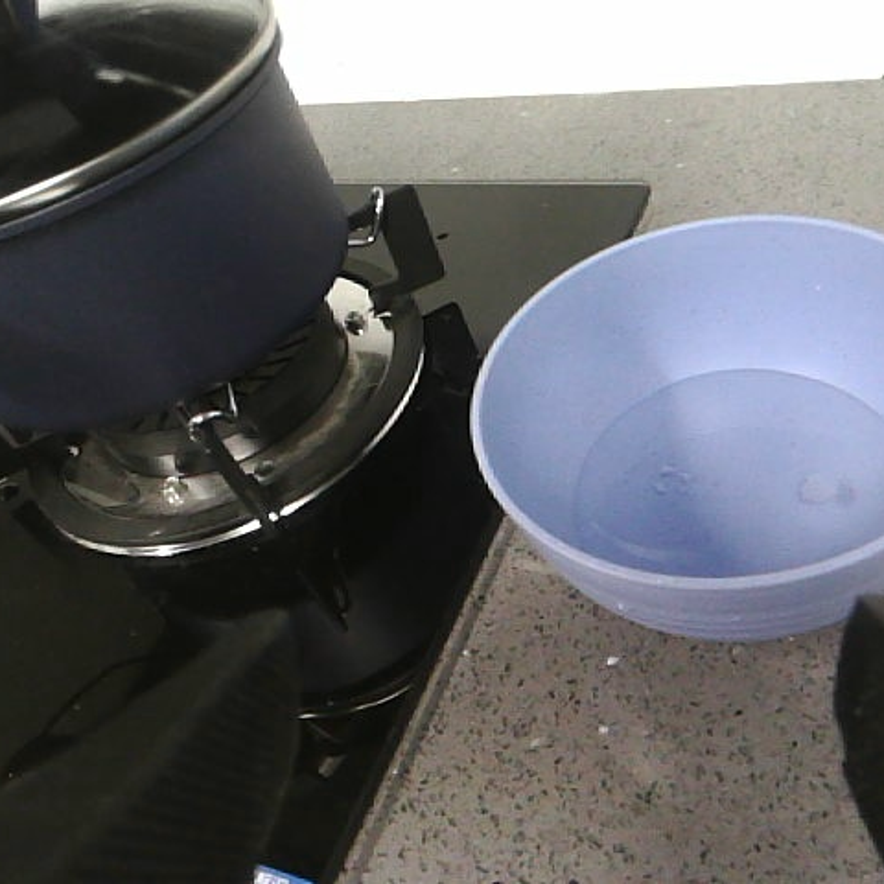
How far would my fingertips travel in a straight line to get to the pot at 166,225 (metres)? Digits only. 0.220
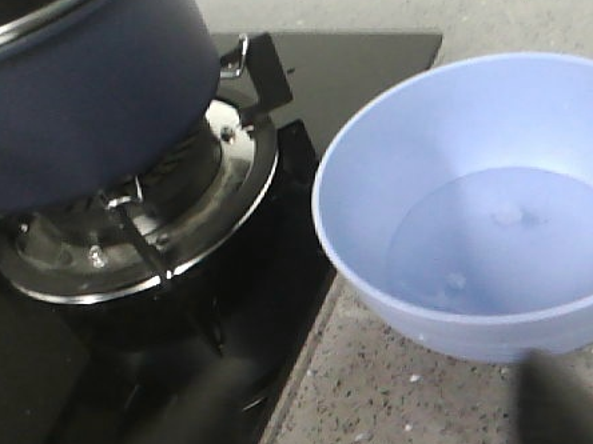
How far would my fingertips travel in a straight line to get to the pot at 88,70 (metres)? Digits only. 0.222
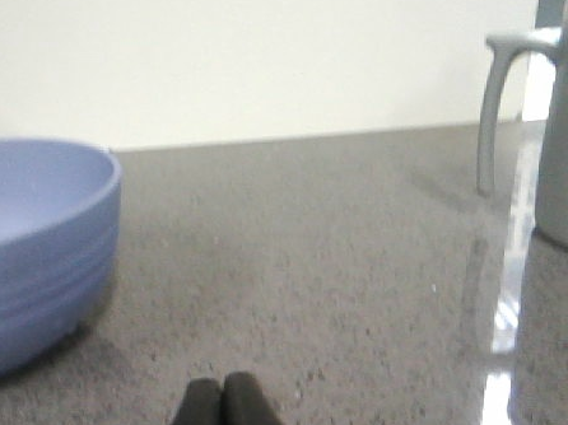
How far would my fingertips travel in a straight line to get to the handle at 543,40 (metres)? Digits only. 0.277
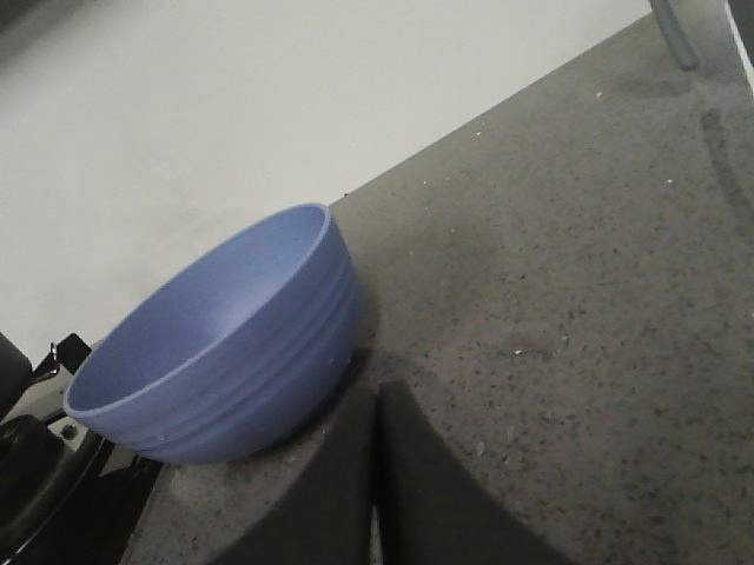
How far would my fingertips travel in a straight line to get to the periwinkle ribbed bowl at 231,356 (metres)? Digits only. 0.108
